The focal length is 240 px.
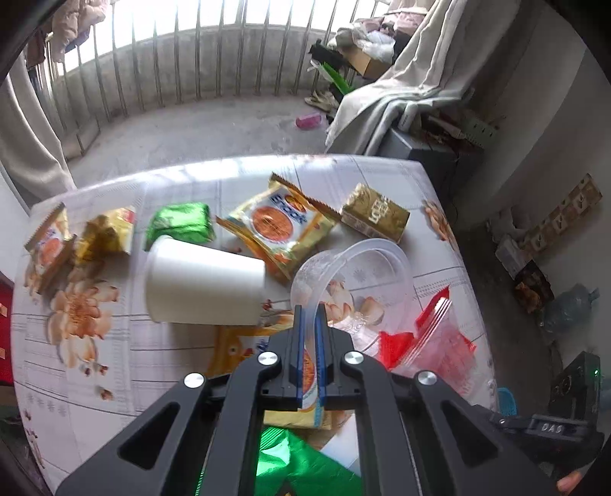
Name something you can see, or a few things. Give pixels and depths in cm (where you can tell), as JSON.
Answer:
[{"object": "orange biscuit wrapper", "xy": [275, 225], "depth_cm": 22.5}, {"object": "green bag", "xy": [298, 466]}, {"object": "green packet", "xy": [180, 225], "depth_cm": 20.6}, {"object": "draped cloth", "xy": [412, 76], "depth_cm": 62.9}, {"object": "gold box", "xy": [374, 214], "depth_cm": 25.1}, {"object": "clear plastic cup", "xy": [355, 275]}]

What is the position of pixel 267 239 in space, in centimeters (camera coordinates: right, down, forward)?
(-3.5, -1.7, 21.6)

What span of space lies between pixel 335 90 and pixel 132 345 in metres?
1.23

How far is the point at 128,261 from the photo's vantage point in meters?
0.20

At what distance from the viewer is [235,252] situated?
22.6 cm

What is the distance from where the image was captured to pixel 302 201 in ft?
0.81

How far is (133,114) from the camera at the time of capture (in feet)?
3.79

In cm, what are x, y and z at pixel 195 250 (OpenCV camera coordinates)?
(-7.9, -0.5, 15.6)

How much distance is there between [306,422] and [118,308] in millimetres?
199

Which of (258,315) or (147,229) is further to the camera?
(147,229)

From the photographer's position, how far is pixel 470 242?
1.02 meters

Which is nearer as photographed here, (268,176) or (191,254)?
(191,254)

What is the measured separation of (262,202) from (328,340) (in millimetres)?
174

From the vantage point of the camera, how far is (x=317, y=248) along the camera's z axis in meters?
0.24

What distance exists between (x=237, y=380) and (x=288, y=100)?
1816 millimetres

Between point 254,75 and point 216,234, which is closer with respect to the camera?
point 216,234

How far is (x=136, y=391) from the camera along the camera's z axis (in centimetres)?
14.0

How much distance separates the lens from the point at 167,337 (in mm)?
172
